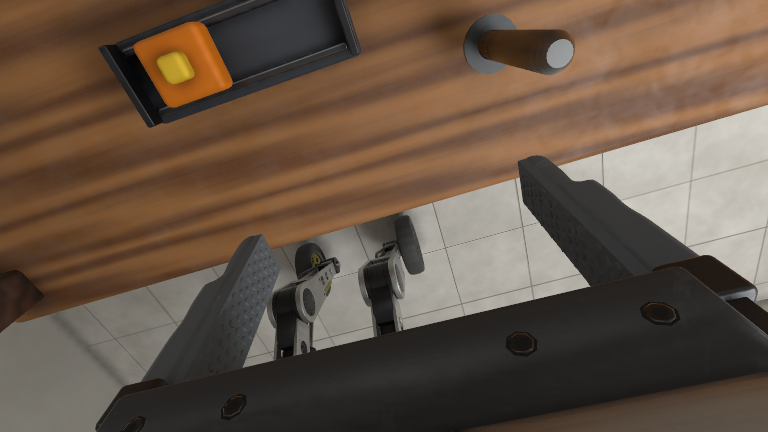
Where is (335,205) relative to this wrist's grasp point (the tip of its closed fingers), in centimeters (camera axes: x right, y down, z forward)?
(-6.6, -1.5, 30.7)

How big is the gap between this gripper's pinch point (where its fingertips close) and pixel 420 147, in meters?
0.289

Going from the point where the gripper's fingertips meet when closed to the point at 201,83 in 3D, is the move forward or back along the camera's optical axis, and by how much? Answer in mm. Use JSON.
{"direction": "forward", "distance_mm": 153}

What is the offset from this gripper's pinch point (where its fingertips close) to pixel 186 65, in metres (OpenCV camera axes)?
(-0.166, -0.125, 0.140)

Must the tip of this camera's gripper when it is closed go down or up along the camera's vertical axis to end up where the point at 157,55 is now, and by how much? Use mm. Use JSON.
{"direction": "up", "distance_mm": 135}

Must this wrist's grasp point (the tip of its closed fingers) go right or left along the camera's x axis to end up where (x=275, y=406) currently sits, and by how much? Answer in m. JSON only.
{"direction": "left", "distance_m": 0.021}

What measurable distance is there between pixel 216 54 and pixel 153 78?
57mm

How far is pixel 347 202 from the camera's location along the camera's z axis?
1.503ft

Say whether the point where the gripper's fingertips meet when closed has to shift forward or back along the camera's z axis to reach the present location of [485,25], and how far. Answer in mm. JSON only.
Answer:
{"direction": "forward", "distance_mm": 179}

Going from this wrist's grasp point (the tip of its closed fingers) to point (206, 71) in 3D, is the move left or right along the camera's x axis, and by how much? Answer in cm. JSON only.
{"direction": "left", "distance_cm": 15.4}

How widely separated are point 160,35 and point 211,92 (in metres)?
0.055

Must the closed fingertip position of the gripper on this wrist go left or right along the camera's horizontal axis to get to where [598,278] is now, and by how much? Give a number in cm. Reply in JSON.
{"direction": "right", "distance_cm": 5.4}

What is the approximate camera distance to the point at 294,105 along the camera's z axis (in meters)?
0.400

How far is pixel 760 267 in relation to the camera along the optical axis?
1452 mm

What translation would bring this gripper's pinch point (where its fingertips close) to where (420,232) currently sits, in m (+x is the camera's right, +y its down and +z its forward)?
(0.136, 0.062, 1.188)

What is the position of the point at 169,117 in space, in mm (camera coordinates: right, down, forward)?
(-218, -100, 360)

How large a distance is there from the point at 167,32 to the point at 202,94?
2.02 inches

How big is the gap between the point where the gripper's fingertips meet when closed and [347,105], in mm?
283

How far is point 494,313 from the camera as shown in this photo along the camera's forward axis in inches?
2.46

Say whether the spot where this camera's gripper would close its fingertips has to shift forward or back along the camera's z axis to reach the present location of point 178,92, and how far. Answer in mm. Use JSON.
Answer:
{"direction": "forward", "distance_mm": 156}
